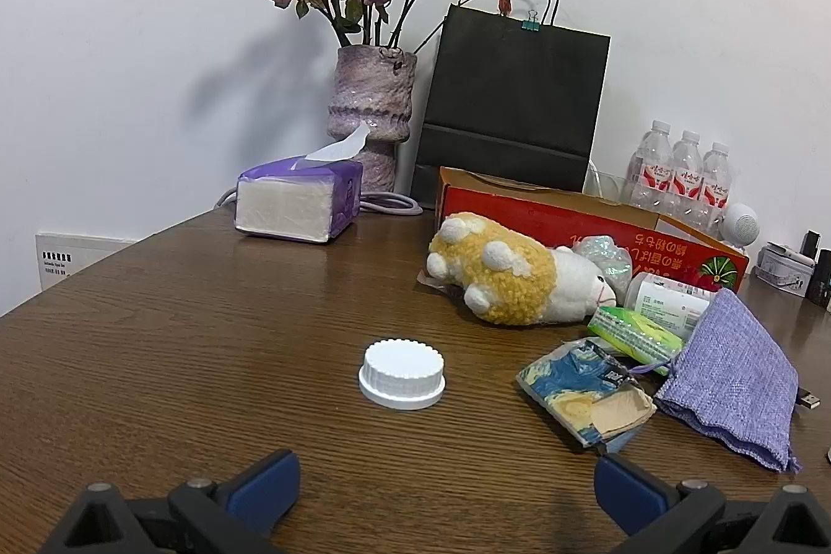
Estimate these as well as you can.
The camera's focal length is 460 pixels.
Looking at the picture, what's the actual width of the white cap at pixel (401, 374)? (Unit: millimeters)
About 40 mm.
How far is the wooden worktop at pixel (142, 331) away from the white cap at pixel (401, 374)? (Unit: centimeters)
About 15.8 cm.
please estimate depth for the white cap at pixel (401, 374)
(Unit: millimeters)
About 204 mm.
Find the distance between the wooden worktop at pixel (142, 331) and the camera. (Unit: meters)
About 0.224 m.
